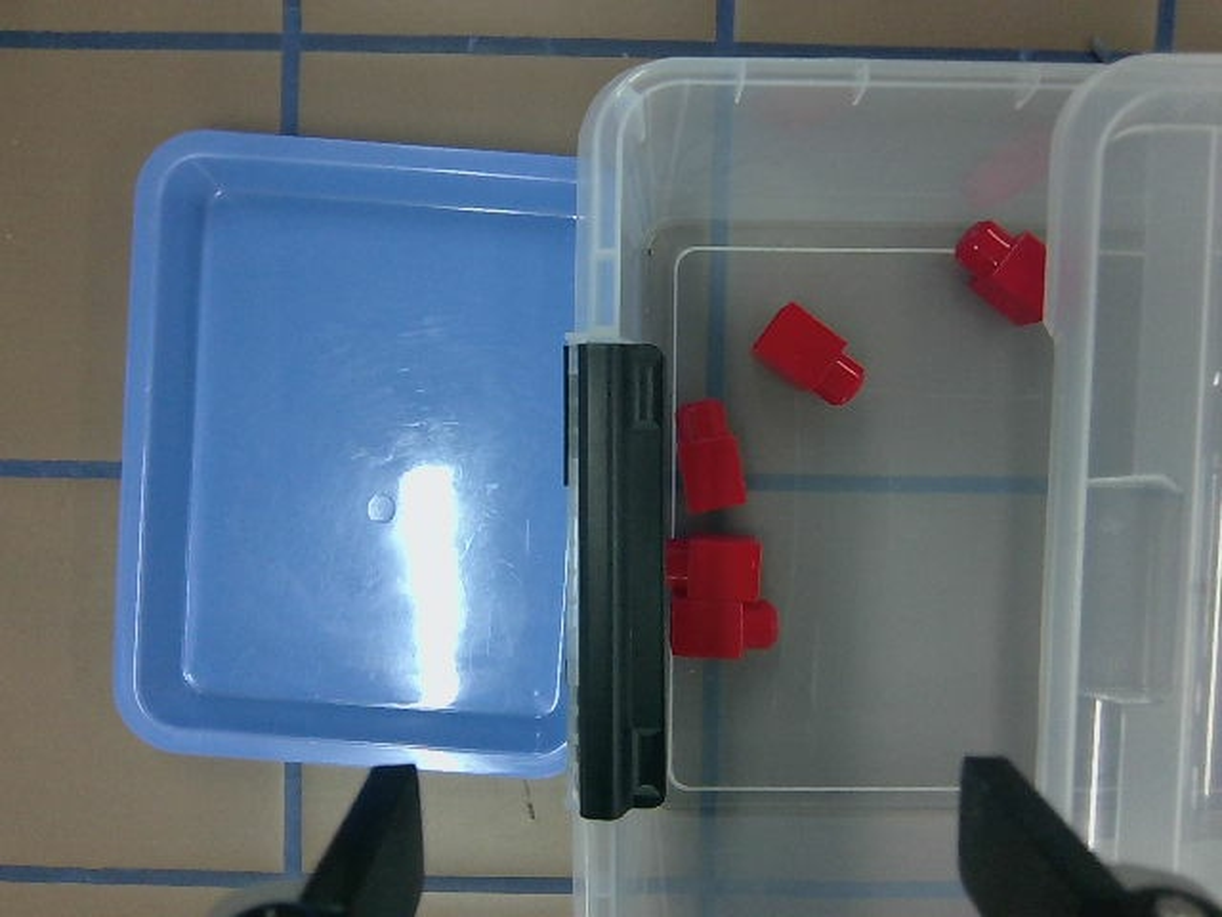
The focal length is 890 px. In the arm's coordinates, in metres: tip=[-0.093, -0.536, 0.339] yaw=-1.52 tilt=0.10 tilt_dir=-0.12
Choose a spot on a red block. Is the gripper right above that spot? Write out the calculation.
Red block: at (799, 348)
Spot straight below the gripper: (646, 609)
Offset right in the picture ≈ 0.088 m
Offset up in the picture ≈ 0.110 m
Picture right, in the arm's axes = (cos(yaw), sin(yaw)) = (cos(-1.52), sin(-1.52)) = (0.051, -0.999)
Picture up, in the arm's axes = (-sin(yaw), cos(yaw)) = (0.999, 0.051)
Move = offset right × picture right + offset up × picture up = 0.088 × (0.051, -0.999) + 0.110 × (0.999, 0.051) = (0.114, -0.082) m
Goal = tip + move = (-0.093, -0.536) + (0.114, -0.082) = (0.021, -0.618) m
Length of the move = √(0.114² + (-0.082)²) = 0.140 m
Lined up (within 0.02 m)? 0.140 ≥ 0.02, so no
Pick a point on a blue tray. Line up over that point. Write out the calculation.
Blue tray: at (340, 516)
Spot straight below the gripper: (646, 609)
Offset right in the picture ≈ -0.165 m
Offset up in the picture ≈ 0.024 m
Picture right, in the arm's axes = (cos(yaw), sin(yaw)) = (cos(-1.52), sin(-1.52)) = (0.051, -0.999)
Picture up, in the arm's axes = (-sin(yaw), cos(yaw)) = (0.999, 0.051)
Move = offset right × picture right + offset up × picture up = -0.165 × (0.051, -0.999) + 0.024 × (0.999, 0.051) = (0.016, 0.166) m
Goal = tip + move = (-0.093, -0.536) + (0.016, 0.166) = (-0.077, -0.370) m
Length of the move = √(0.016² + 0.166²) = 0.167 m
Lined up before moving (within 0.02 m)? 0.167 ≥ 0.02, so no
